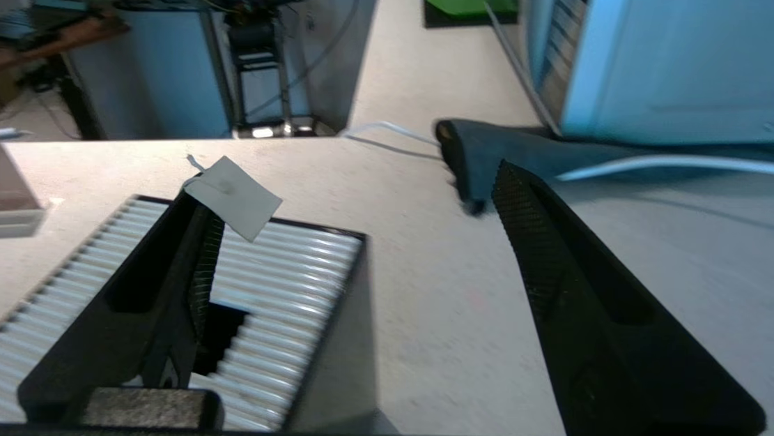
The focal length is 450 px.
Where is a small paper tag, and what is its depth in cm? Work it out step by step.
Position in the image: (224, 188)
Opposite edges: (203, 172), (266, 221)
Size in the image = √((266 - 203)² + (221 - 172)²) = 80 px
True size ≈ 1.9 cm
Distance = focal length · true size / size in the image = 450 · 1.9 / 80 = 10.7 cm
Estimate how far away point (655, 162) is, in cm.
40.0
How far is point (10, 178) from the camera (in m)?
0.470
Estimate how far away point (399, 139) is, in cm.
54.0
